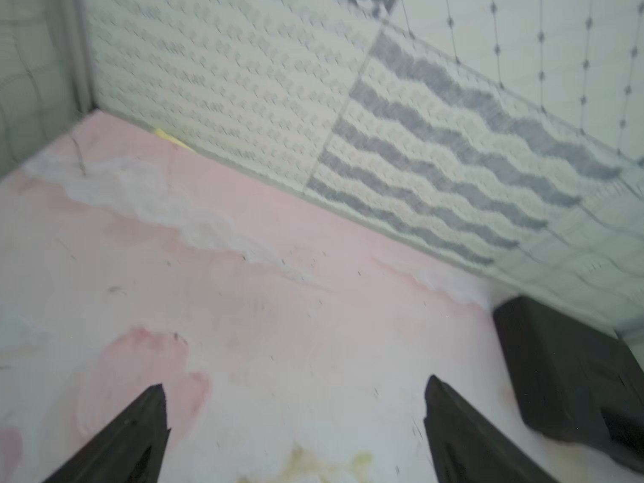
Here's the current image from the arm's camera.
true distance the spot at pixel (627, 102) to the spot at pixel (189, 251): 58.6 cm.
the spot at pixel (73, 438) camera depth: 21.4 cm.
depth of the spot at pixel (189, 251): 35.1 cm.
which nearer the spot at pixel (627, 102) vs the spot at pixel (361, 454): The spot at pixel (361, 454).
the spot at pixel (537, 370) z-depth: 42.4 cm.
